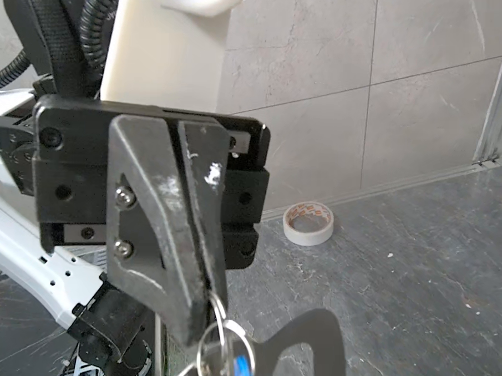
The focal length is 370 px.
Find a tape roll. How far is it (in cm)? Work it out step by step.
Location: (305, 237)
Opposite edges: (283, 224), (333, 224)
Apparent span = 333 - 283 = 50 px
Physical span ≈ 9.2 cm
Distance from the camera = focal length · physical span / apparent span = 370 · 9.2 / 50 = 68.1 cm
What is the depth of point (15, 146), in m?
0.26
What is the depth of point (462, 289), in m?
0.55
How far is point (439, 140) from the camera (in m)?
0.80
